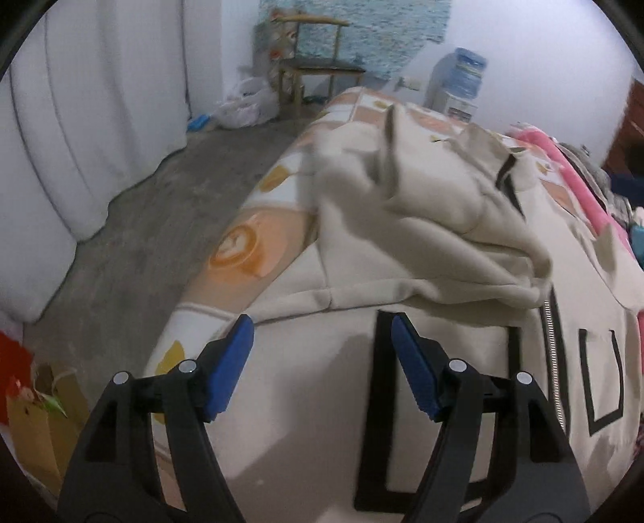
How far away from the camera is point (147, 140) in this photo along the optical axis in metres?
0.921

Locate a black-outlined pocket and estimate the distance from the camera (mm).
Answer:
(378, 402), 110 mm

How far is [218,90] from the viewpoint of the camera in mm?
1206

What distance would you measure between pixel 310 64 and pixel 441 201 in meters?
1.366

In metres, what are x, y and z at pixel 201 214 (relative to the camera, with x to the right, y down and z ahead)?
(-0.449, -0.156, 0.833)

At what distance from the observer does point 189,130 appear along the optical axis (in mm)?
1255

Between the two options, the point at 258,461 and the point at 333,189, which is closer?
the point at 258,461

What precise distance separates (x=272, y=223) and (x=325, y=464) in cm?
15.8

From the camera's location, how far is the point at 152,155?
3.269 feet

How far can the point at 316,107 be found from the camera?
1559 millimetres

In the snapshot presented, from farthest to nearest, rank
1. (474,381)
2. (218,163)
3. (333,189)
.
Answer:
1. (218,163)
2. (333,189)
3. (474,381)

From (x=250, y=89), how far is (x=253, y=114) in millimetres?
306

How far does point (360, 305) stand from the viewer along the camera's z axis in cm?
14.1

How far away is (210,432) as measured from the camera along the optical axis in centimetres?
9.2

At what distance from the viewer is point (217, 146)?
113.7 centimetres

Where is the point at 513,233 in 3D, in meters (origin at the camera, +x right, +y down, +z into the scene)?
(0.132, -0.016, 0.135)

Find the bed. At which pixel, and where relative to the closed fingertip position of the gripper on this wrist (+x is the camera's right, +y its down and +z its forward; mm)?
(242,250), offset (-55, -39, 33)

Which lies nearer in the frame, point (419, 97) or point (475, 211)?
point (475, 211)

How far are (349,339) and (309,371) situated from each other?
0.028m
